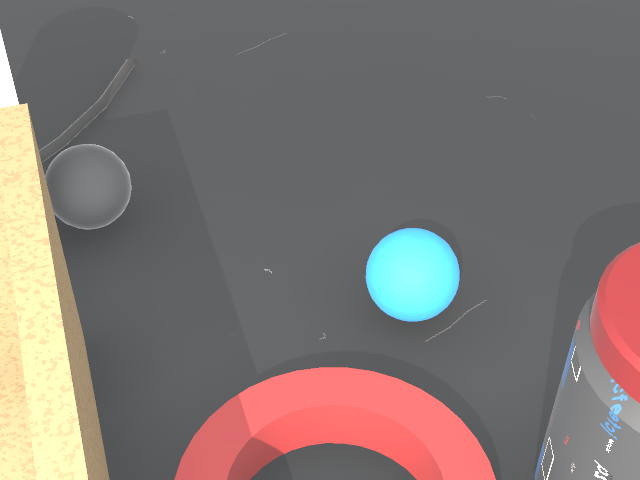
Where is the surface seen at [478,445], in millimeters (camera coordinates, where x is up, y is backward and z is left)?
(-73, -344, -56)

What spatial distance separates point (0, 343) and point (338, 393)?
13.7 centimetres

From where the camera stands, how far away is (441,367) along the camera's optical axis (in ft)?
1.316

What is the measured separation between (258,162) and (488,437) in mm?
195

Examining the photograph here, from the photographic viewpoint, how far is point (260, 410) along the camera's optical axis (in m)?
0.355

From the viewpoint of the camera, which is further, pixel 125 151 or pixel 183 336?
pixel 125 151

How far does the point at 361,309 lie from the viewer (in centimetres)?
42.5

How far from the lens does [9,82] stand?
0.388 m

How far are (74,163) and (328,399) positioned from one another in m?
0.166

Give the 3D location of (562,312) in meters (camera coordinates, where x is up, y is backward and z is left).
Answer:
(-0.032, -0.424, -0.106)

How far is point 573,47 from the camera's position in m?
0.581

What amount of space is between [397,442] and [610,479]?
0.088m

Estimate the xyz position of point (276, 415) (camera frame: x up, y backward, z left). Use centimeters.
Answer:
(-6.4, -35.3, 1.6)

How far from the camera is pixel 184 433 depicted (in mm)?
376

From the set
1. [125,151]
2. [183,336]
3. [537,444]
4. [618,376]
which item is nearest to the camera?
[618,376]

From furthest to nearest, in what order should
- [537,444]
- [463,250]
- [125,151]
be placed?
[125,151] > [463,250] > [537,444]

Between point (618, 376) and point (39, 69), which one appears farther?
point (39, 69)

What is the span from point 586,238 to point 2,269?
0.264m

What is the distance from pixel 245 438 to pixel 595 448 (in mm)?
122

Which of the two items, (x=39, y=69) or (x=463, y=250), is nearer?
(x=463, y=250)

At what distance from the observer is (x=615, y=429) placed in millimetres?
281

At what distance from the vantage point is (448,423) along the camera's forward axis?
0.351 m

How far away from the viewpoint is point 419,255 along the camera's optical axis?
394 millimetres
